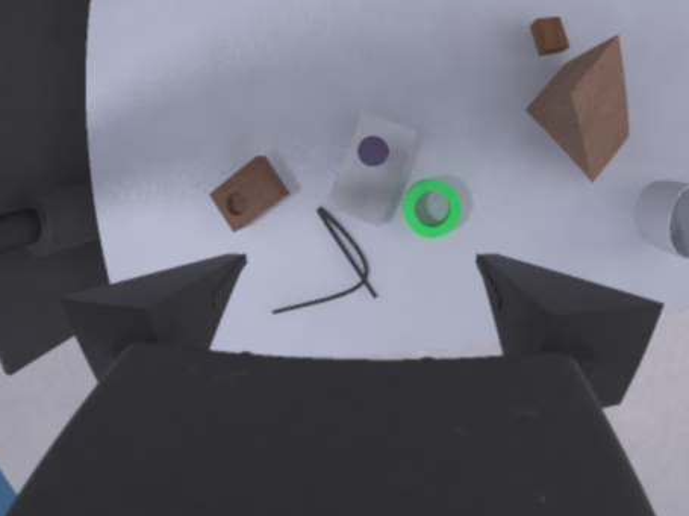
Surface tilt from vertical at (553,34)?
90 degrees

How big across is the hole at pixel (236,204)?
22 millimeters

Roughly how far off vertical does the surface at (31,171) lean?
0 degrees

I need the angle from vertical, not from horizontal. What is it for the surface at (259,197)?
90 degrees

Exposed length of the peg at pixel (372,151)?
18 millimeters

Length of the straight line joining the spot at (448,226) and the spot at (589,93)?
163 millimeters

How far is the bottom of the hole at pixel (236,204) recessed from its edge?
8 millimeters

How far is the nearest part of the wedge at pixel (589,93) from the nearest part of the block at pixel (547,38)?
11 millimeters

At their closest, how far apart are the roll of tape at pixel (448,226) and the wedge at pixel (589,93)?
102 millimeters

